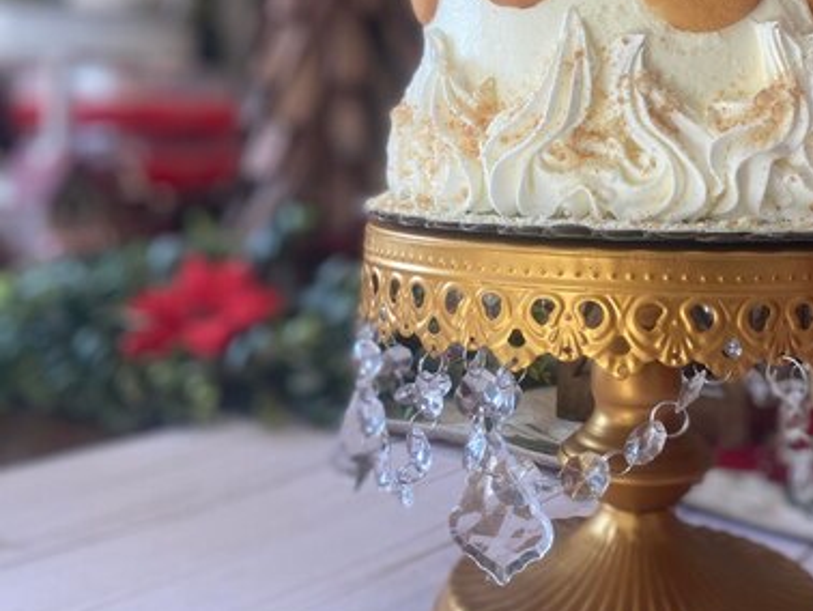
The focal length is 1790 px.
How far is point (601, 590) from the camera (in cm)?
67.0
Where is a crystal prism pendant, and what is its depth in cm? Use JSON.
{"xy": [500, 521], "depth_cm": 60.5}
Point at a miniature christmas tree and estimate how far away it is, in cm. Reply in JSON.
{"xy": [330, 35], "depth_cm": 144.7}
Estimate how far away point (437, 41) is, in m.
0.642
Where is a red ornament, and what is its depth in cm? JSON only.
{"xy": [198, 310], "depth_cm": 106.1}
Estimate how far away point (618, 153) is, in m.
0.601
